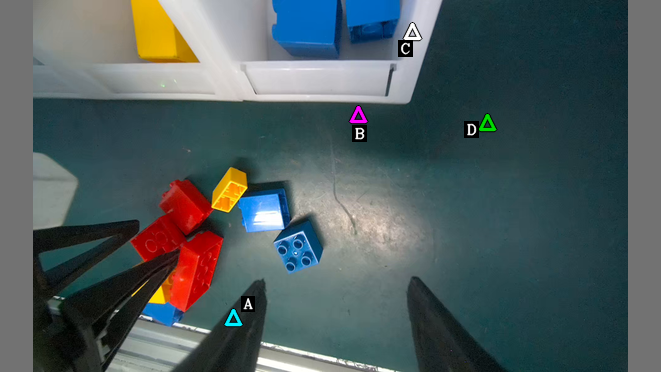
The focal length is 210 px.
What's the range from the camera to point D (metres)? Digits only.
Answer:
0.161
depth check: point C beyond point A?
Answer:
yes
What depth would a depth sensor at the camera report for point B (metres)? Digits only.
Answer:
0.174
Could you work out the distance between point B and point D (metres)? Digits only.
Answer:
0.099
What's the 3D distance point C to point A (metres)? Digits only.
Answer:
0.136
